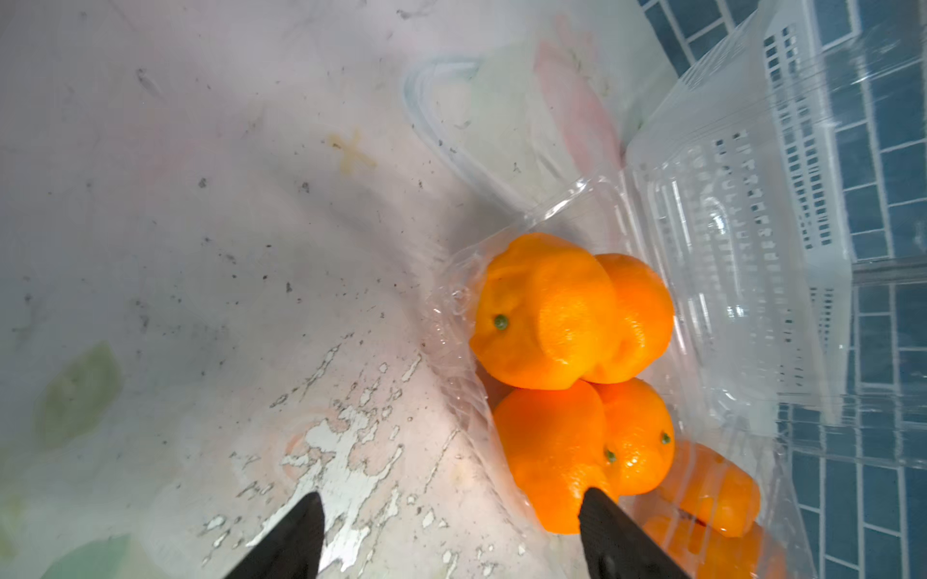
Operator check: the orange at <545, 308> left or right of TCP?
Right.
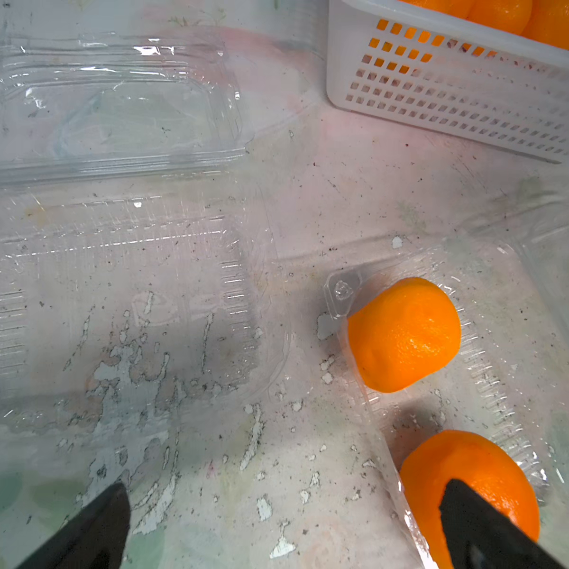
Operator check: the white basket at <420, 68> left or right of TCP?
Right.
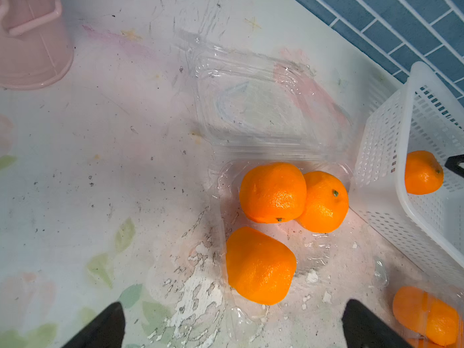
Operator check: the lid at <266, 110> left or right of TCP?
Right.
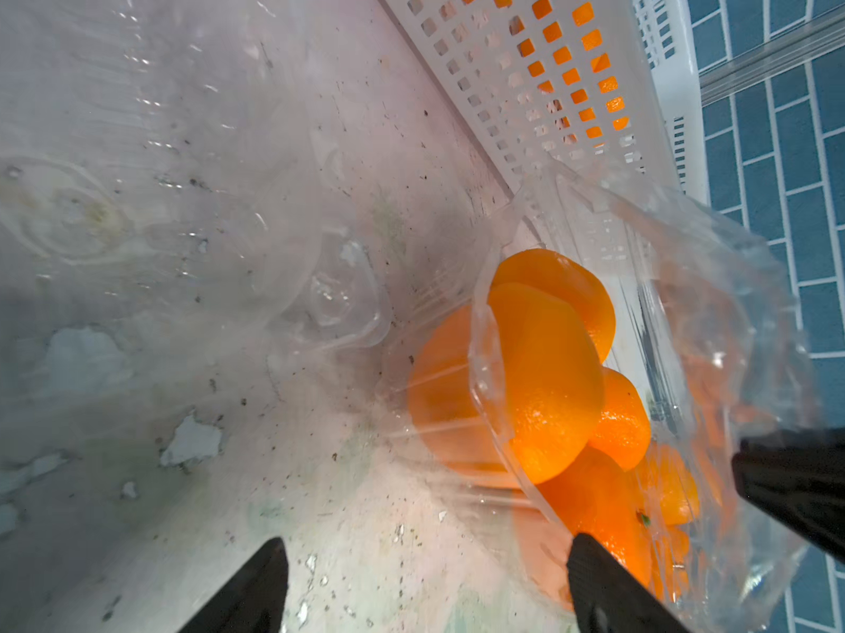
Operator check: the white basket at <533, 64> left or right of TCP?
Right.
